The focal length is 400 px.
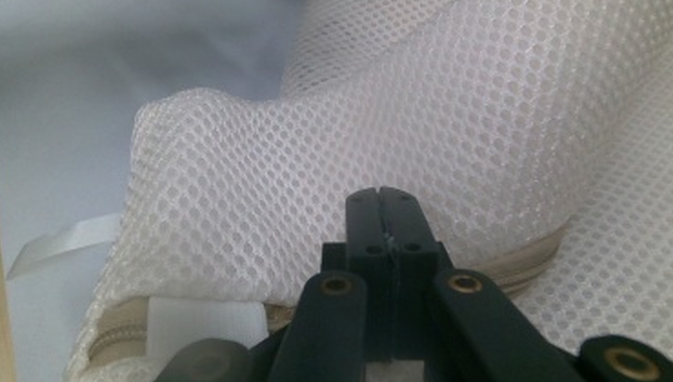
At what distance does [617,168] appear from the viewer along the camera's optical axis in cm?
13.8

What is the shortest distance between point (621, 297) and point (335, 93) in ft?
0.344

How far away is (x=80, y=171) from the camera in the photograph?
212mm

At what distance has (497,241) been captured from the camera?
11.1cm

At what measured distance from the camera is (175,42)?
0.261 meters

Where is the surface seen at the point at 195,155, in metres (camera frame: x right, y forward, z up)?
(-0.038, 0.108, 0.010)

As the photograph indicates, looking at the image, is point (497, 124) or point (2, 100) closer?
point (497, 124)

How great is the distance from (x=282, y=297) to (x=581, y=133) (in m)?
0.094

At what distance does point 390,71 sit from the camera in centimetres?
13.4

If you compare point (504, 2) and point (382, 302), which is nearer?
point (382, 302)

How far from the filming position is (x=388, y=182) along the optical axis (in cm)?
11.9

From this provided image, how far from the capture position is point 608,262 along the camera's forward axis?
11.0 cm

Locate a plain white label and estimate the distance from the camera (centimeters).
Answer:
[204,322], 9.1 centimeters

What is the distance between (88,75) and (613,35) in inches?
11.06

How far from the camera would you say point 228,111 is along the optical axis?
125 mm

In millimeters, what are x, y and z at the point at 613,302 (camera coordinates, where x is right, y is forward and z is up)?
(72, 101, -29)

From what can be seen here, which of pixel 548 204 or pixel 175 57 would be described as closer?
pixel 548 204

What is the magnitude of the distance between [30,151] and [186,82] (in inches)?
3.69
